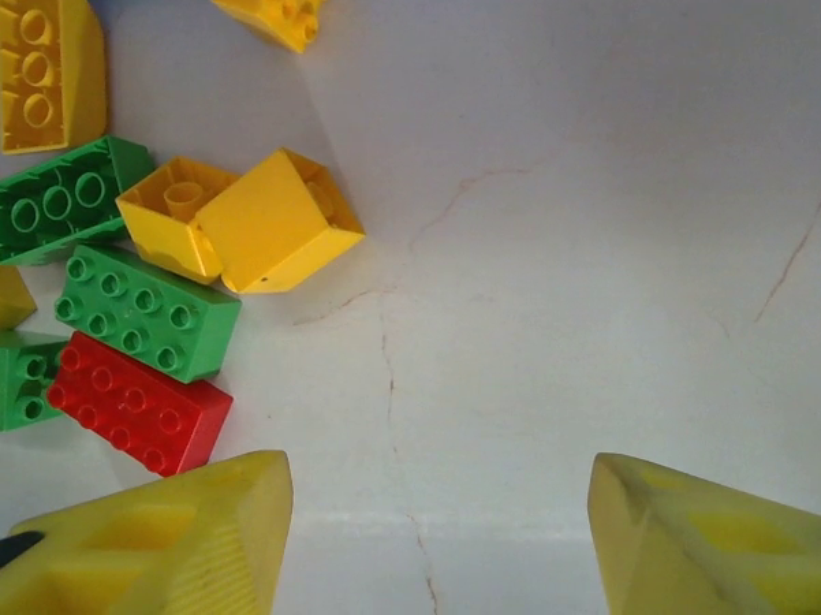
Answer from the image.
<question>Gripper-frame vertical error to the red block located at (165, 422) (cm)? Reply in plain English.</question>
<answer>You'd move 5.8cm down.</answer>
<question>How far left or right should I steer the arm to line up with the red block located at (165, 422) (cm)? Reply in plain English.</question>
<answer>Something like 9.9cm to the left.</answer>
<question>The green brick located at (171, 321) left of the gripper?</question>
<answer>yes</answer>
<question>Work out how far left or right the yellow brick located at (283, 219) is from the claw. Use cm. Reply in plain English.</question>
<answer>Roughly 5.0cm to the left.</answer>
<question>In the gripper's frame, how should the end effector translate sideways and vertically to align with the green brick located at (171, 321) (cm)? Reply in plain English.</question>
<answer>You'd move 9.5cm to the left and 2.4cm down.</answer>
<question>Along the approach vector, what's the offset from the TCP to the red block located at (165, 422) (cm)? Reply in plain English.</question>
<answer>Something like 8.0cm.</answer>
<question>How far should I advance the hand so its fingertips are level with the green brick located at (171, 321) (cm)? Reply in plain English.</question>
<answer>About 9.4cm.</answer>
